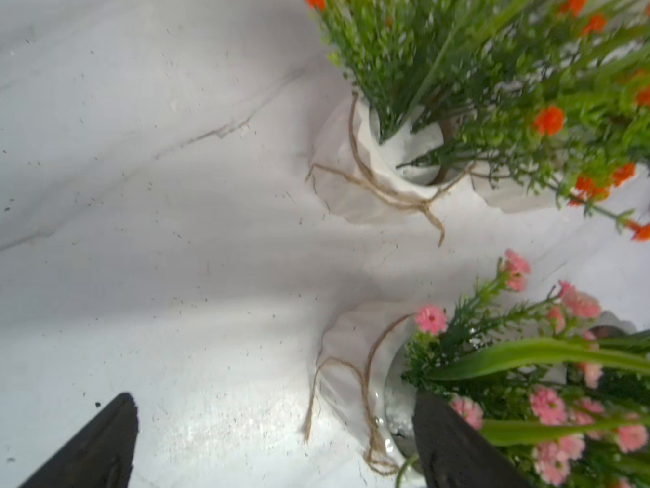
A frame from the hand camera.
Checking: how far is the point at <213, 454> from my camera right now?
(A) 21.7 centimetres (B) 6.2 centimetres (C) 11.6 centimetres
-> A
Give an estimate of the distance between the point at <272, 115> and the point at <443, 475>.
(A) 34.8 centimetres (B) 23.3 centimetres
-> B
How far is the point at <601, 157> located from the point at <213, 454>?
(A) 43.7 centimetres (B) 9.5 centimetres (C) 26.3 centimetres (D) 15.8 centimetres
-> C
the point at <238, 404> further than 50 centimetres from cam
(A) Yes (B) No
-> B
